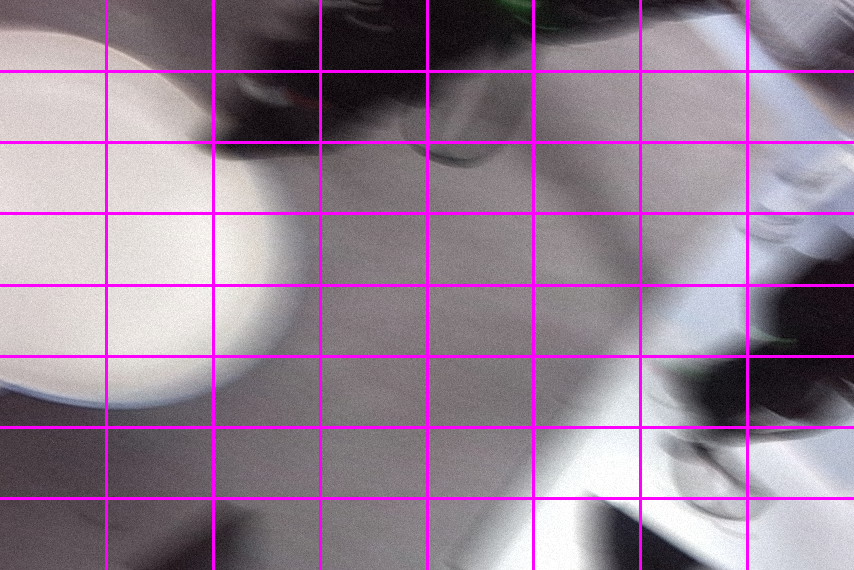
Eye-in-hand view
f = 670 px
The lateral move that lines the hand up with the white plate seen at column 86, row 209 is 18 centimetres to the left.
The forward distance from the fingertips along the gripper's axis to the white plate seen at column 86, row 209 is 25 centimetres.
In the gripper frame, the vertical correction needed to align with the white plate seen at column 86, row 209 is 2 centimetres up.
